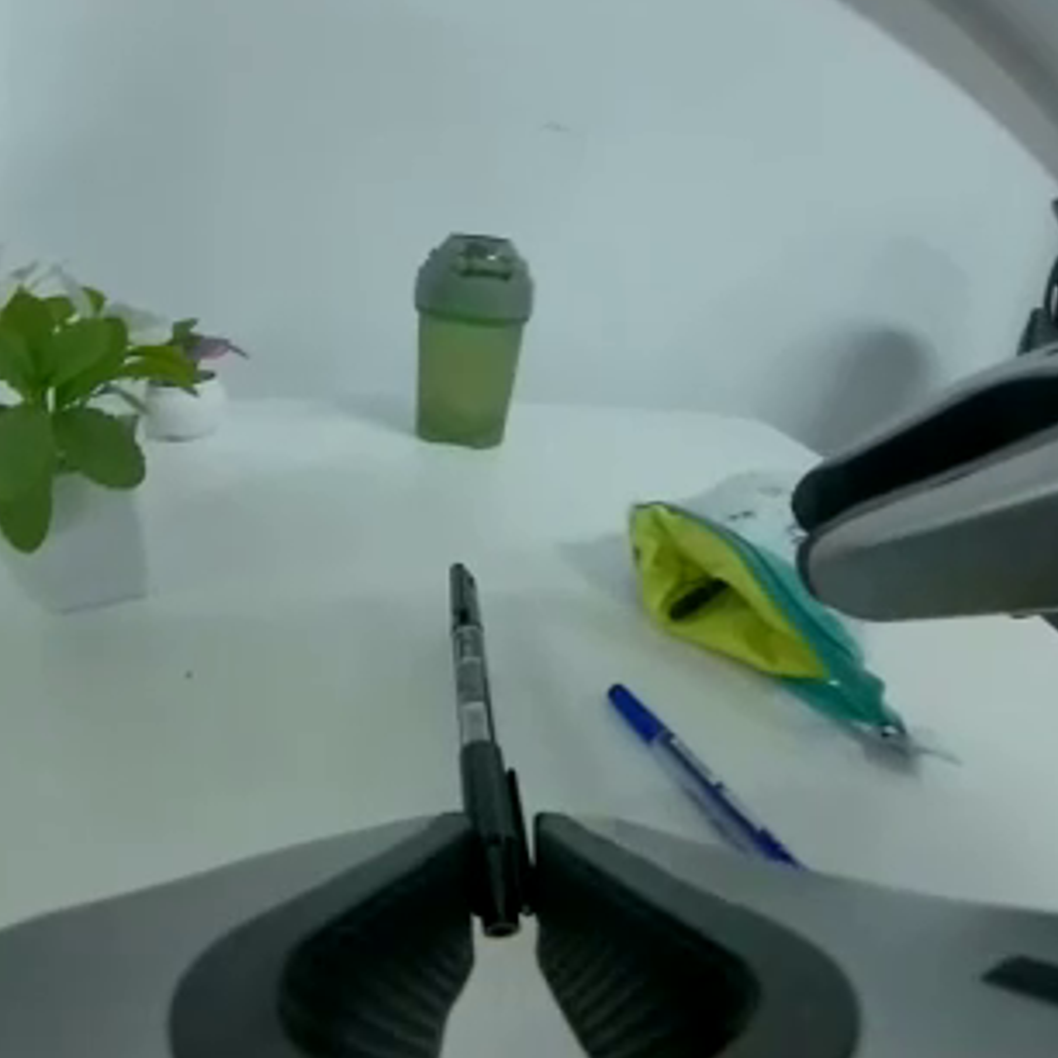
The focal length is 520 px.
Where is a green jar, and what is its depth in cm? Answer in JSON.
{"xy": [478, 292], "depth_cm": 32.9}
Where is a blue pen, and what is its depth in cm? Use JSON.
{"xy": [700, 786], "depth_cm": 16.3}
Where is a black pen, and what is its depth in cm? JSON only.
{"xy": [492, 907], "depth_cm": 9.7}
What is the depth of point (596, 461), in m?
0.419
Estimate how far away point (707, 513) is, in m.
0.268
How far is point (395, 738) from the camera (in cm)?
17.5
